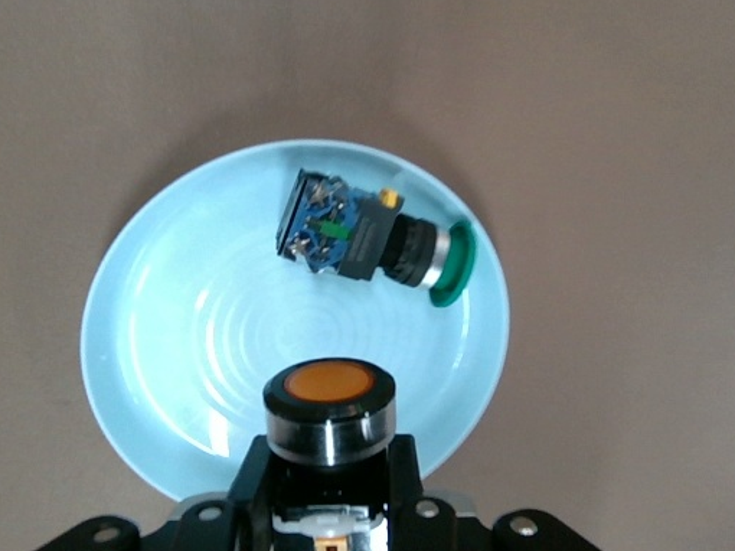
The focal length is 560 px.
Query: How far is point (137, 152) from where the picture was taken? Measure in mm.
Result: About 219 millimetres.
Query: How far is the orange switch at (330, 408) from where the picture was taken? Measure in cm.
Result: About 14.1 centimetres.
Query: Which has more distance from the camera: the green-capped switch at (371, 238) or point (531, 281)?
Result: Point (531, 281).
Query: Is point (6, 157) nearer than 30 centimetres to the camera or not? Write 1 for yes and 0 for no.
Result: 1
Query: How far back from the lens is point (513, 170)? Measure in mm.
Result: About 255 millimetres.
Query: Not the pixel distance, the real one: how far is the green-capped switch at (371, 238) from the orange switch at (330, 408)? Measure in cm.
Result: About 9.0 centimetres.
